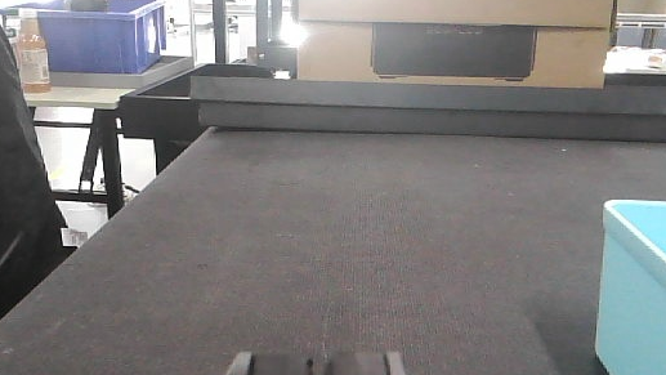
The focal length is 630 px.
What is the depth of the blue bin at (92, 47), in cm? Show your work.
Actual size ≈ 12.2 cm
Endpoints: (92, 12), (92, 72)
Size in the image = 72 - 12 = 60 px
Distance from the camera = focal length * actual size / size in the image = 630 * 12.2 / 60 = 128.1 cm
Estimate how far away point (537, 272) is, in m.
0.527
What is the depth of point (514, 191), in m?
0.726
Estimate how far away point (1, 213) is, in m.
0.885
